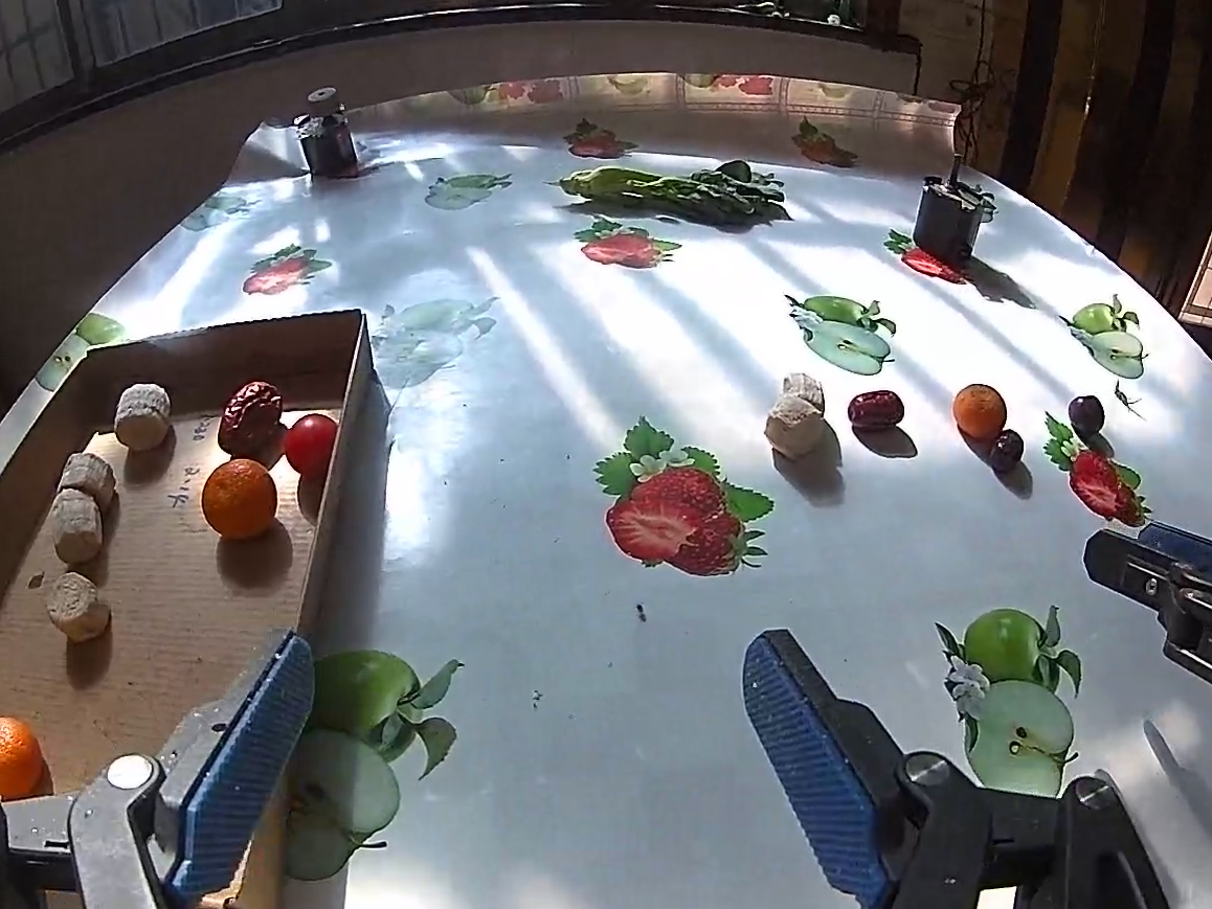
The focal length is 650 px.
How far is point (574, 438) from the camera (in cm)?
31.6
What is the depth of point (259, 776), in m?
0.083
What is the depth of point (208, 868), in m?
0.062
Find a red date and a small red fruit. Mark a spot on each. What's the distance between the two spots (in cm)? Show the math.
Red date: pixel (250, 418), depth ≈ 30.8 cm
Small red fruit: pixel (311, 442), depth ≈ 28.9 cm
Offset in the image plane ≈ 4.3 cm
Depth offset = 30.8 - 28.9 = 1.9 cm
Total distance = √(offset in the image plane² + depth offset²) = √(4.3² + 1.9²) = 4.7 cm
